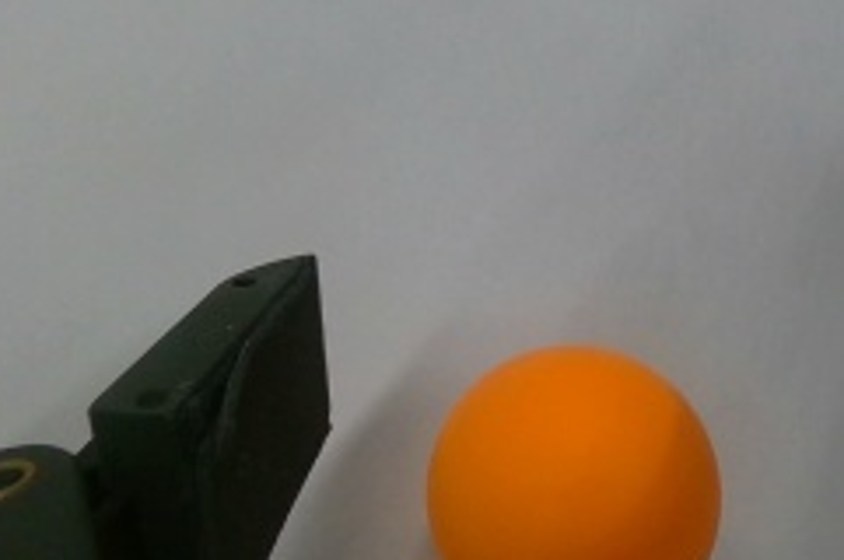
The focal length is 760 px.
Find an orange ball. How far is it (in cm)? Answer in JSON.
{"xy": [576, 495], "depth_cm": 9.1}
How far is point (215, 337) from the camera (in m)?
0.077
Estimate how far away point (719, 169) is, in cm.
17.7
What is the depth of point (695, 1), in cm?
21.0
